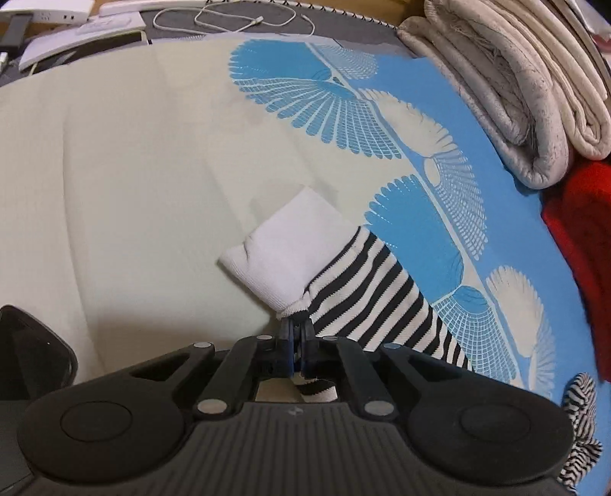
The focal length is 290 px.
Determine whether the surface at x=288, y=91 is located at a distance greater than 9 inches from the camera. (yes/no)
yes
Could you estimate how far the surface at x=480, y=235 is from the camera? Tell me briefly.
The surface at x=480, y=235 sits about 12.2 inches away.
Please compute the straight-line distance between the surface at x=529, y=157 and the surface at x=354, y=150. Tell me briefly.
Somewhere around 17.9 inches.
Which has the lower depth value, the surface at x=529, y=157 or the surface at x=159, y=231? Tell me briefly.
The surface at x=159, y=231 is closer to the camera.
Which of the surface at x=354, y=150 and the surface at x=461, y=140 is at the front, depth-wise? Tell me briefly.
The surface at x=354, y=150 is the nearer one.
Estimate depth: the surface at x=456, y=71. Tell me briefly.
It's roughly 18.7 inches from the lens.
